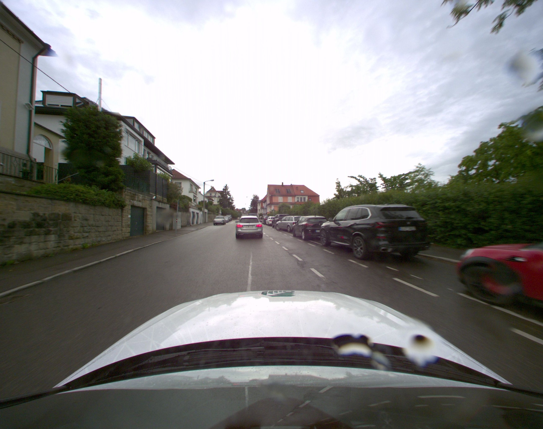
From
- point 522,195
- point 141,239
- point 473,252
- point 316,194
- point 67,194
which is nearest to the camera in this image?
point 473,252

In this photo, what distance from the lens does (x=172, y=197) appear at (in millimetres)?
22281

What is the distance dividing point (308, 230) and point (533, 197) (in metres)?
8.16

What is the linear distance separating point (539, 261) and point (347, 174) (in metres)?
17.9

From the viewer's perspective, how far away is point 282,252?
755 cm

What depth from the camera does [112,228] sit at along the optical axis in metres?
11.8

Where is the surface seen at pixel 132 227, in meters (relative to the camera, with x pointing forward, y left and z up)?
(14.35, 10.11, -0.99)

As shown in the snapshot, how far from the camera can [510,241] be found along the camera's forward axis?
3.38 meters

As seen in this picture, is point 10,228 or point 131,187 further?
point 131,187

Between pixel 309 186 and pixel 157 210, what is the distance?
62.7m

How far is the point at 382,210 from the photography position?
6.07 m

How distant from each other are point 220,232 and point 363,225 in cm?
1364

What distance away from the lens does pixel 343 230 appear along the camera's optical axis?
763 cm

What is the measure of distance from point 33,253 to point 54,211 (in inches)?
70.6

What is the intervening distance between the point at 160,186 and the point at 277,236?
45.0ft

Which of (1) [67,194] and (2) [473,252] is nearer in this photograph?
(2) [473,252]

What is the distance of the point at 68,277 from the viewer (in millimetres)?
5565

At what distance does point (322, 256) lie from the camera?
6697 mm

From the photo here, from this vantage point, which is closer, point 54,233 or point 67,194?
point 54,233

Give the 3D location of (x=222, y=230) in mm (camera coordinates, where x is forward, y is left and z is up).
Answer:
(20914, 5416, -1700)

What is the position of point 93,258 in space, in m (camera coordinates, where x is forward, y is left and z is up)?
(7.52, 6.74, -1.65)

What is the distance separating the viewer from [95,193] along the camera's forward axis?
1037cm

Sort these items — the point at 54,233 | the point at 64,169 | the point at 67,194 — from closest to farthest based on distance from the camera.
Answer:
the point at 54,233, the point at 67,194, the point at 64,169
